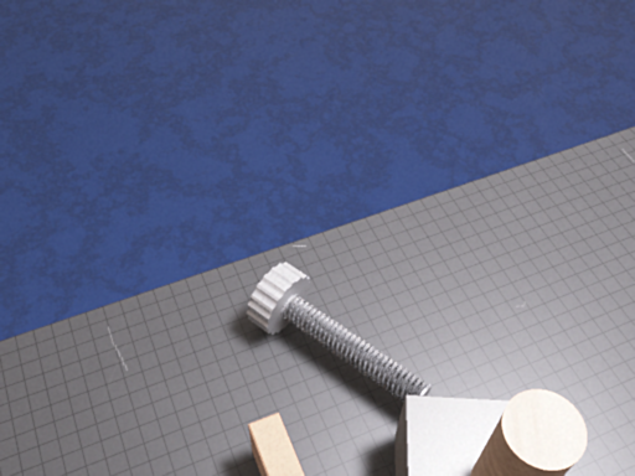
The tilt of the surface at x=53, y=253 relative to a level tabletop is 0 degrees.
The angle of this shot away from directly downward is 37 degrees.
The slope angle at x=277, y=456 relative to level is 0 degrees.
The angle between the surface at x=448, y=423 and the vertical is 90 degrees.
